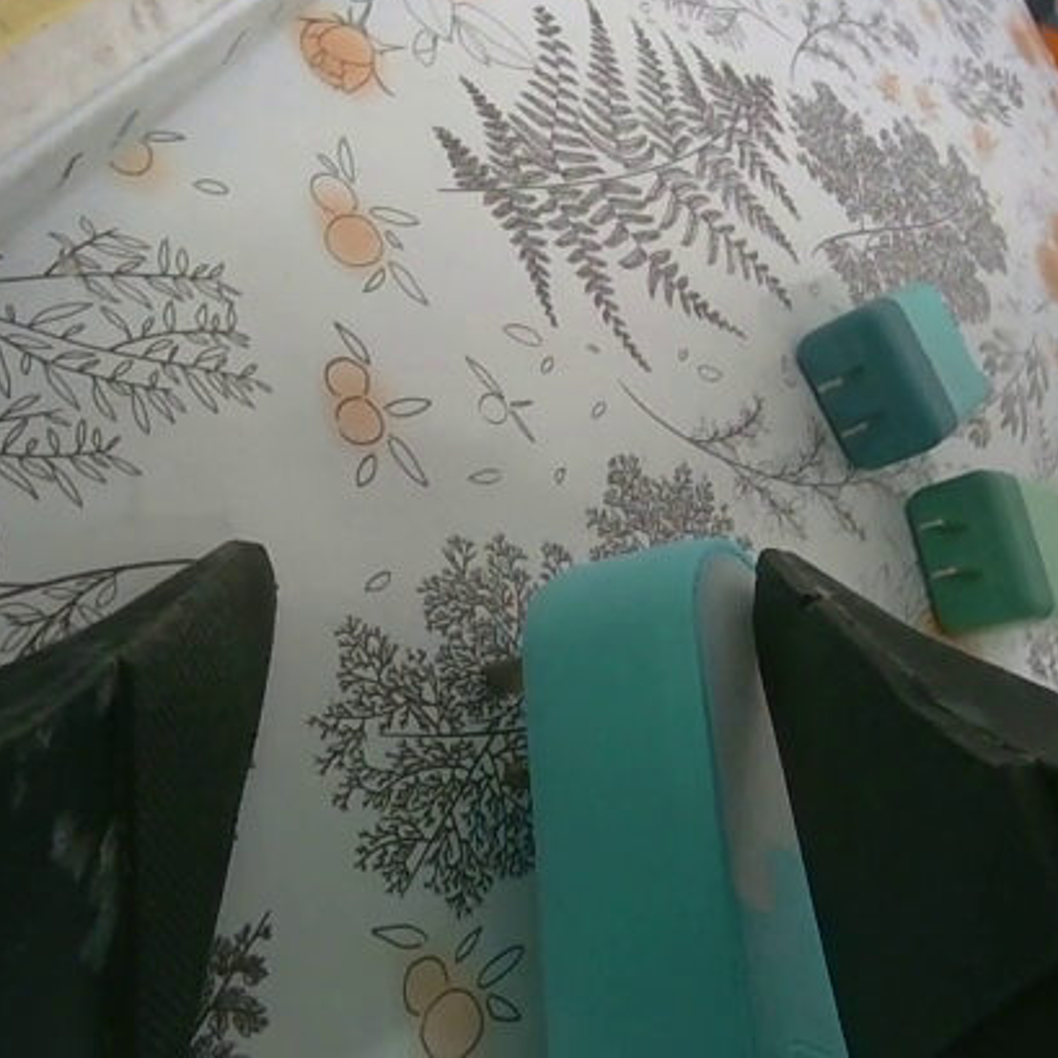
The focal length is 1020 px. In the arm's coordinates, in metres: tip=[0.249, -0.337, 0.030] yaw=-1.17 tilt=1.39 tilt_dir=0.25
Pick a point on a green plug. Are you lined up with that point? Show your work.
Green plug: pixel (999, 549)
Where the gripper would land if lowered straight down: (397, 611)
Error right in the picture: about 0.169 m
Error up in the picture: about 0.043 m
Picture right, in the arm's axes = (cos(yaw), sin(yaw)) = (cos(-1.17), sin(-1.17)) = (0.390, -0.921)
Picture up, in the arm's axes = (-sin(yaw), cos(yaw)) = (0.921, 0.390)
Move = error right * picture right + error up * picture up = 0.169 * (0.390, -0.921) + 0.043 * (0.921, 0.390) = (0.106, -0.139) m
Target = tip + move = (0.249, -0.337) + (0.106, -0.139) = (0.355, -0.476) m
Length of the move = sqrt(0.106^2 + (-0.139)^2) = 0.175 m
Lined up (within 0.02 m)? 0.175 >= 0.02, so no
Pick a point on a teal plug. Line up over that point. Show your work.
Teal plug: pixel (891, 373)
Where the gripper would land if lowered straight down: (397, 611)
Error right in the picture: about 0.131 m
Error up in the picture: about 0.083 m
Picture right, in the arm's axes = (cos(yaw), sin(yaw)) = (cos(-1.17), sin(-1.17)) = (0.390, -0.921)
Picture up, in the arm's axes = (-sin(yaw), cos(yaw)) = (0.921, 0.390)
Move = error right * picture right + error up * picture up = 0.131 * (0.390, -0.921) + 0.083 * (0.921, 0.390) = (0.128, -0.088) m
Target = tip + move = (0.249, -0.337) + (0.128, -0.088) = (0.377, -0.425) m
Length of the move = sqrt(0.128^2 + (-0.088)^2) = 0.155 m
Already lined up (within 0.02 m)? 0.155 >= 0.02, so no
